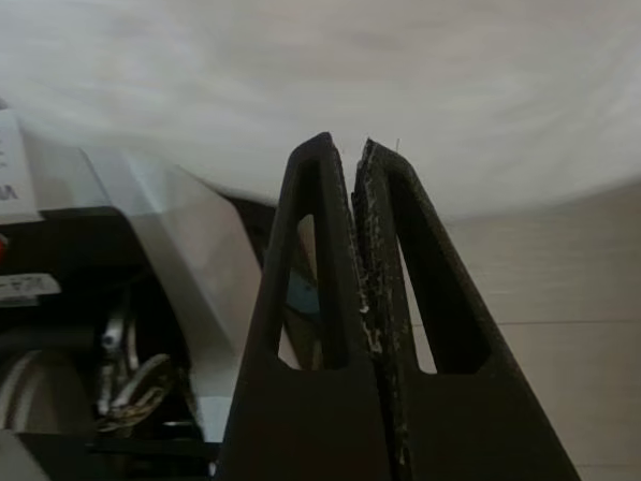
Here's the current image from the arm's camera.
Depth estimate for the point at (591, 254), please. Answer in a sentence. The point at (591, 254) has a depth from the camera of 0.865 m.
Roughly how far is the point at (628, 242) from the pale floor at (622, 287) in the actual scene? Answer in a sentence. The actual distance between the point at (628, 242) and the pale floor at (622, 287) is close to 0.061 m.
